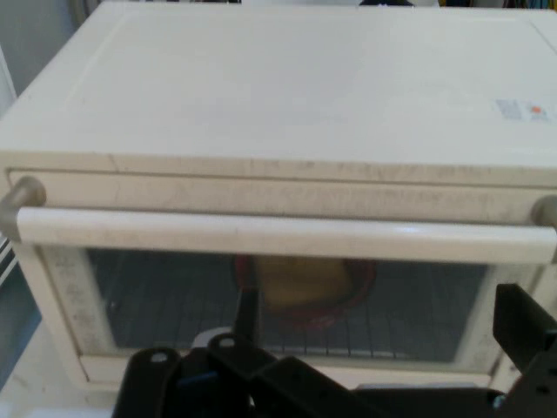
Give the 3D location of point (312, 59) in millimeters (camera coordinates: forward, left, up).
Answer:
(476, -30, 134)

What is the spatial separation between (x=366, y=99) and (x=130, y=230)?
0.683 ft

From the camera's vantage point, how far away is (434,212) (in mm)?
380

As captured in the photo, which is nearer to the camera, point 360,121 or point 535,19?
point 360,121

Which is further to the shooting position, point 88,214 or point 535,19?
point 535,19

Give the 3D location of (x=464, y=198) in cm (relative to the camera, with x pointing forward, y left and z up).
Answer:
(37.2, -13.0, 0.7)

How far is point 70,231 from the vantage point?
35.1 centimetres

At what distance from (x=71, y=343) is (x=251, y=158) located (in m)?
0.23

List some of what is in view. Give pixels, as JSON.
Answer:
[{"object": "glass", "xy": [278, 306]}, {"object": "red dish", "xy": [324, 320]}]

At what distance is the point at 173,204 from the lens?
0.39 metres

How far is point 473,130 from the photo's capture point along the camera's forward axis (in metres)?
0.38

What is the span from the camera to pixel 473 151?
0.37 m

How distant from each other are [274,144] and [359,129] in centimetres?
6.5

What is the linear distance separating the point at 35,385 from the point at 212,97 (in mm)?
342

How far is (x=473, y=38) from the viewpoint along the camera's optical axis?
0.51 metres

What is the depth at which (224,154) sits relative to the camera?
36.6 centimetres

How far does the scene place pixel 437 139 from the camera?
14.80 inches

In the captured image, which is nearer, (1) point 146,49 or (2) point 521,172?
(2) point 521,172
